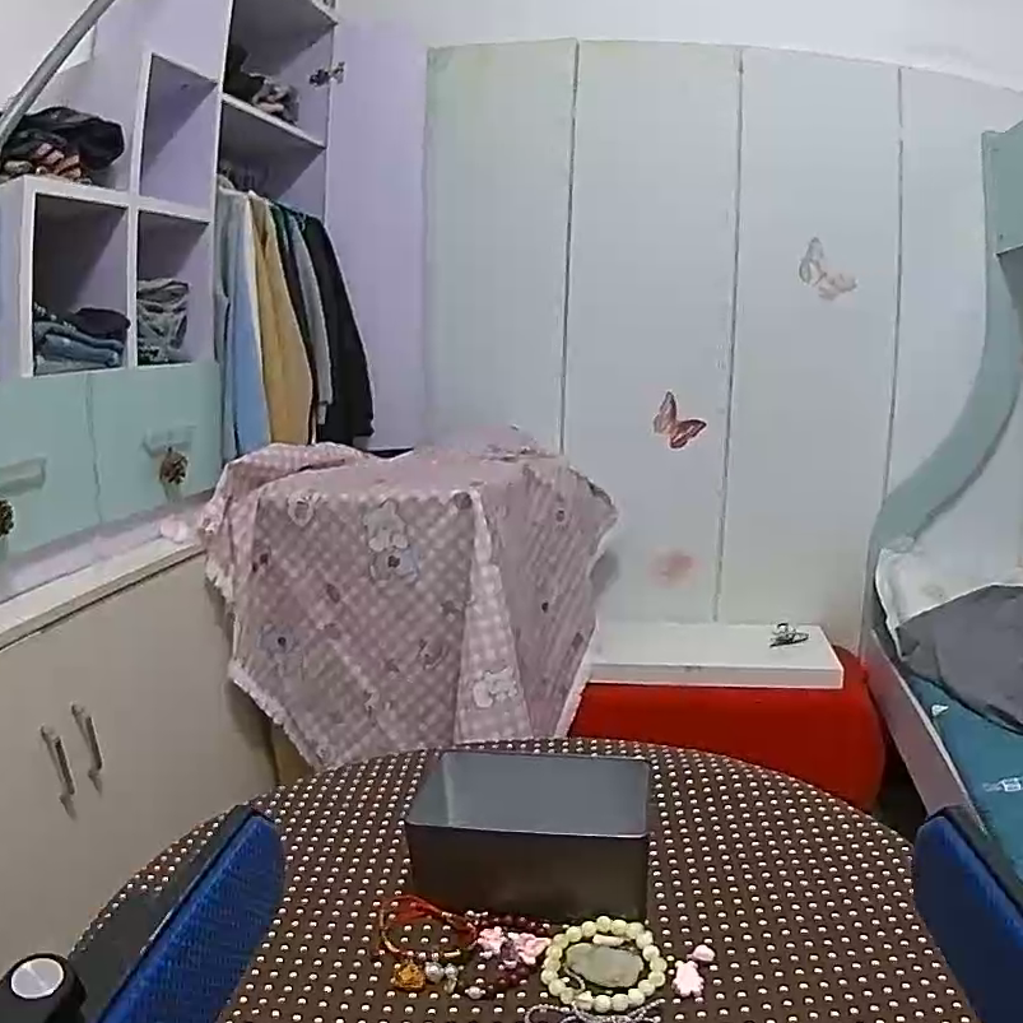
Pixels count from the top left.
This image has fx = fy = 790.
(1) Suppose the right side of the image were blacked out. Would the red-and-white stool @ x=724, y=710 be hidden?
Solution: yes
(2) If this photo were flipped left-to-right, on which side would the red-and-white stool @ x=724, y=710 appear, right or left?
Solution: left
